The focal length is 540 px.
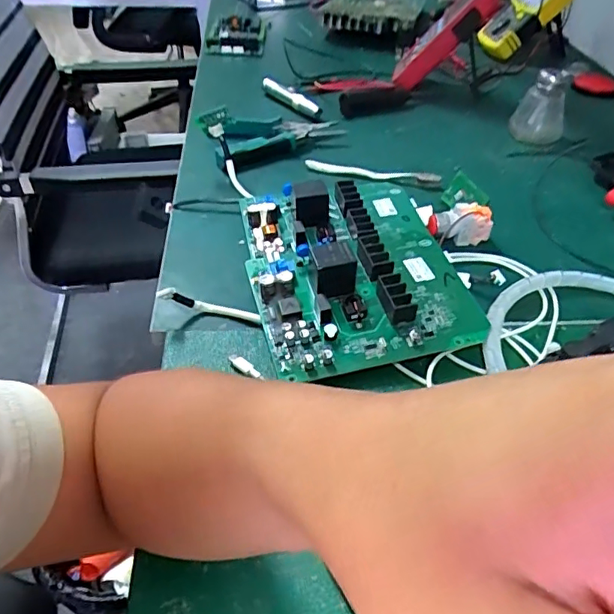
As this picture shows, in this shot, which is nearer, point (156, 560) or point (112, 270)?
point (156, 560)

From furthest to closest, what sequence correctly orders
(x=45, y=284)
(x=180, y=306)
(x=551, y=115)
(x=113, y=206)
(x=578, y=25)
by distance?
1. (x=578, y=25)
2. (x=45, y=284)
3. (x=113, y=206)
4. (x=551, y=115)
5. (x=180, y=306)

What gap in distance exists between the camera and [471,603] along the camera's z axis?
0.284 ft

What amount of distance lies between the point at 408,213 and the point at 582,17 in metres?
1.006

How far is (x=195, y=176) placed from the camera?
70.3cm

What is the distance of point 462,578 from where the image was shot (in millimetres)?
88

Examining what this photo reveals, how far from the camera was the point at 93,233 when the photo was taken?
101.8 cm

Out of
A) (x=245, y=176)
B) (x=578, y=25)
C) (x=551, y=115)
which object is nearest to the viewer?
(x=245, y=176)

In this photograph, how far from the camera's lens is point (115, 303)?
1.515 metres

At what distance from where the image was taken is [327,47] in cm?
114.2

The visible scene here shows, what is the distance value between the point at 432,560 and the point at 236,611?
264 millimetres

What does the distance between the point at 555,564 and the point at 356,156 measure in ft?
2.404

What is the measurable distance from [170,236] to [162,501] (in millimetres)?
402

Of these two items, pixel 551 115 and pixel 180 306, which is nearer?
pixel 180 306

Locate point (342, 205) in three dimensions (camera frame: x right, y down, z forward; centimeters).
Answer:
(4.0, -11.3, 60.0)

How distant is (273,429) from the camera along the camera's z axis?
0.153 metres

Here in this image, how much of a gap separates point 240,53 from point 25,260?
1.886 feet

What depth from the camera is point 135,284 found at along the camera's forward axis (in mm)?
1457

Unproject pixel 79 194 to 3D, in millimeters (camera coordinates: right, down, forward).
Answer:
(-394, -196, 939)

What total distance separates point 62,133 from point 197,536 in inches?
54.47

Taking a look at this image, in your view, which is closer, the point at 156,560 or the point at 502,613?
the point at 502,613

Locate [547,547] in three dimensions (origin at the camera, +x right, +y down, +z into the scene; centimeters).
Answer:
(3.6, 3.6, 8.1)

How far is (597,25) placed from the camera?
49.17 inches
